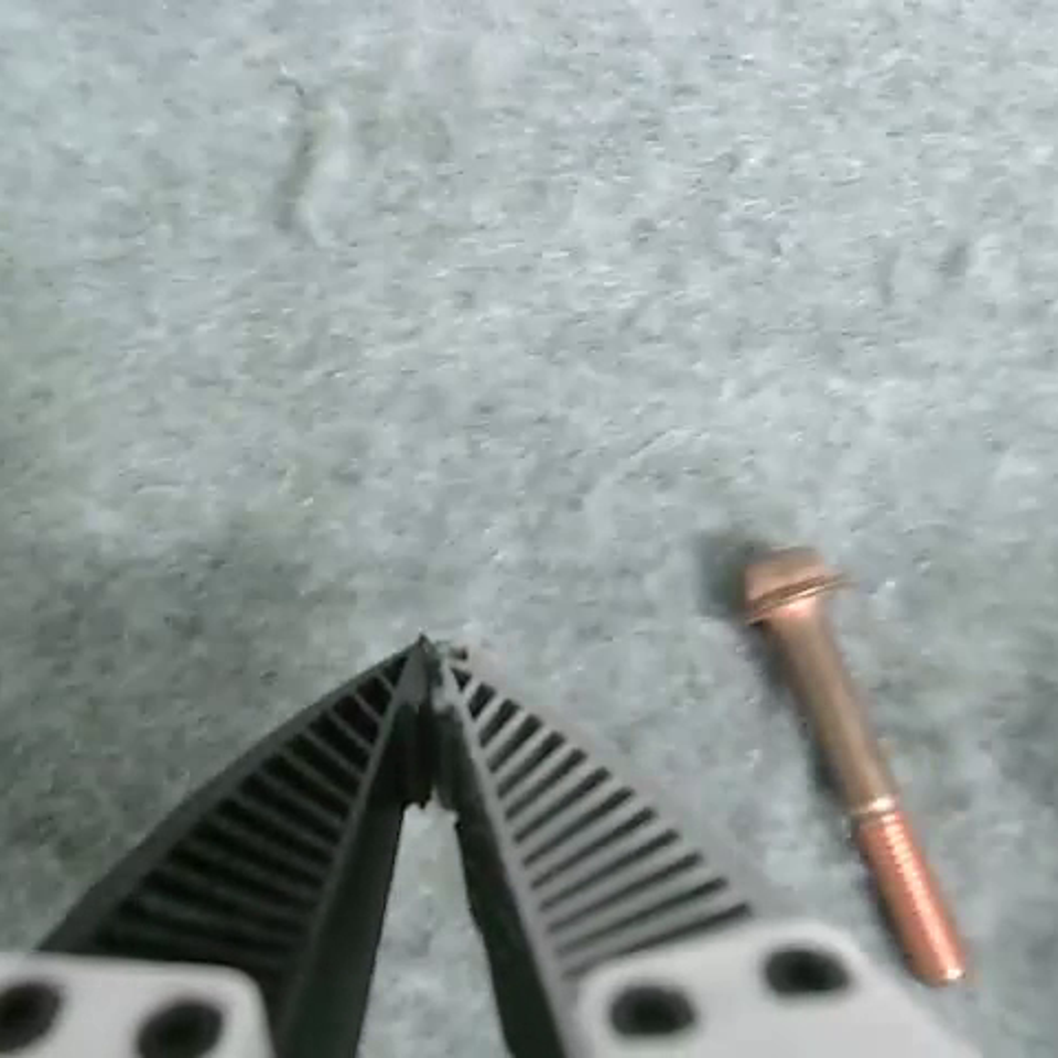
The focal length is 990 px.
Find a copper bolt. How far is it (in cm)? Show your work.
Location: (785, 583)
Opposite edges: (778, 551), (921, 980)
Size in pixels = sqrt((921 - 778)**2 + (980 - 551)**2) = 452 px
Real size ~ 7.2 cm
Depth = focal length * real size / size in pixels = 990 * 7.2 / 452 = 15.8 cm
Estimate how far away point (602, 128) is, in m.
0.229
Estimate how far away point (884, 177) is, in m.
0.227
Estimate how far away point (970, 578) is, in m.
0.187
